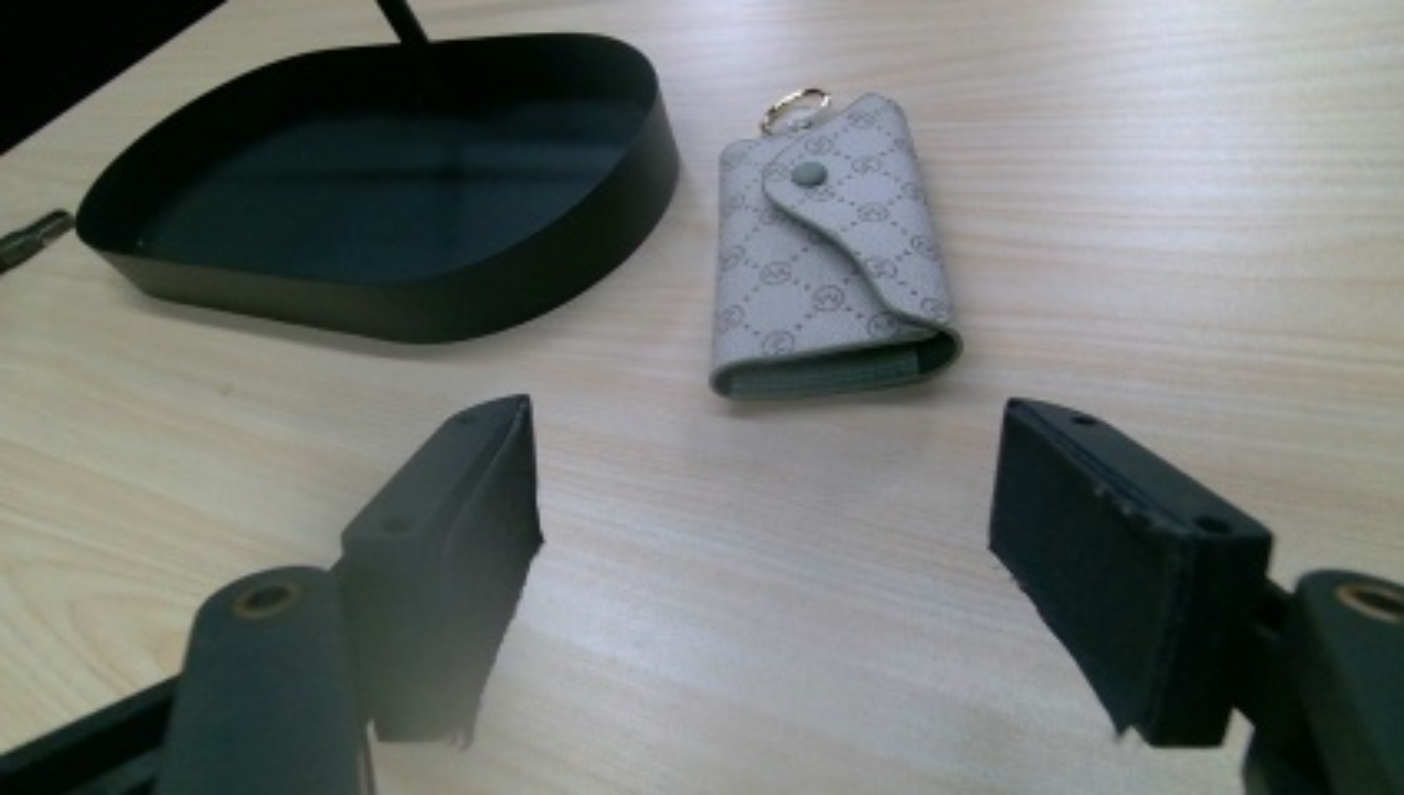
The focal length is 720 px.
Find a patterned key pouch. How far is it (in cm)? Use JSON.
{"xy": [836, 250], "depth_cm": 19.8}
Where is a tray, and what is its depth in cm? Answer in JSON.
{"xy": [415, 283], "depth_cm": 22.8}
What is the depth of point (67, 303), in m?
0.336
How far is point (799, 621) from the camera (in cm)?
16.0
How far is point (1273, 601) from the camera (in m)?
0.067
